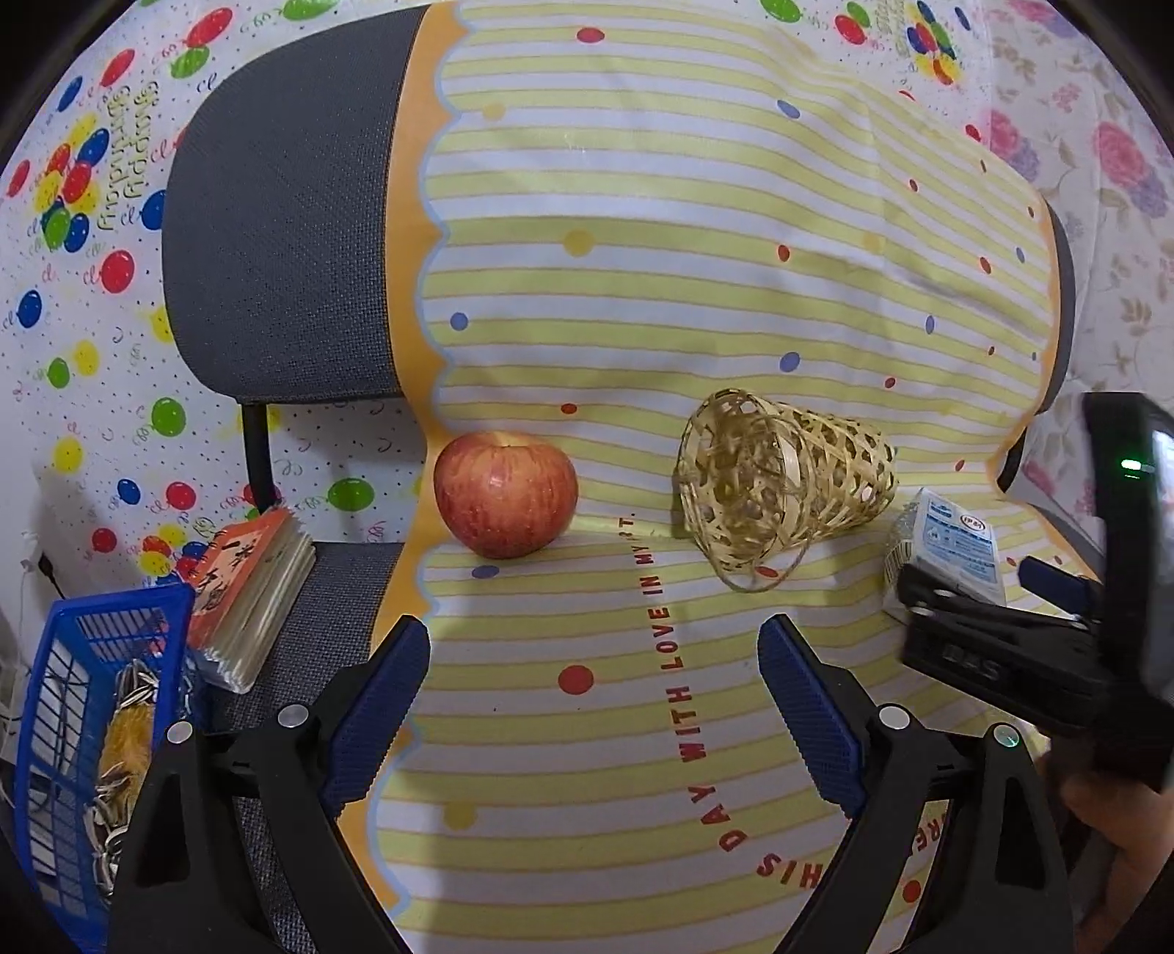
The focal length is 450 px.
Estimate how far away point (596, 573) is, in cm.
23.5
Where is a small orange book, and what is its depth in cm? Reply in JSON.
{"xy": [250, 574], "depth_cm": 17.4}
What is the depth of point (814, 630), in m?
0.198
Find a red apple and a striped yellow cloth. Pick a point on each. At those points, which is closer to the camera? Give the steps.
Red apple: pixel (507, 492), depth ≈ 22.3 cm
Striped yellow cloth: pixel (642, 207), depth ≈ 18.8 cm
Depths: 18.8 < 22.3
Closer to the camera: striped yellow cloth
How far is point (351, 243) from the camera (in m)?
0.183
